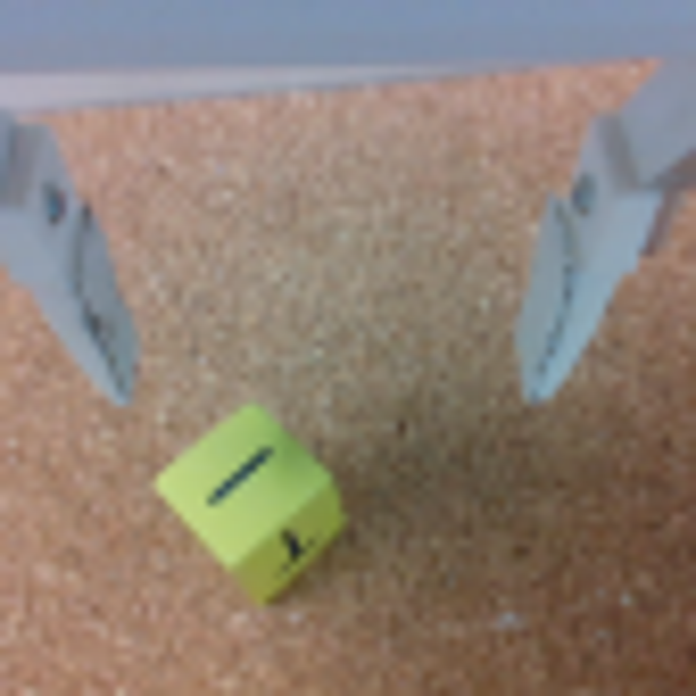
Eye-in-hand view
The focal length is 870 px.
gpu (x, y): not visible
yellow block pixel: (252, 501)
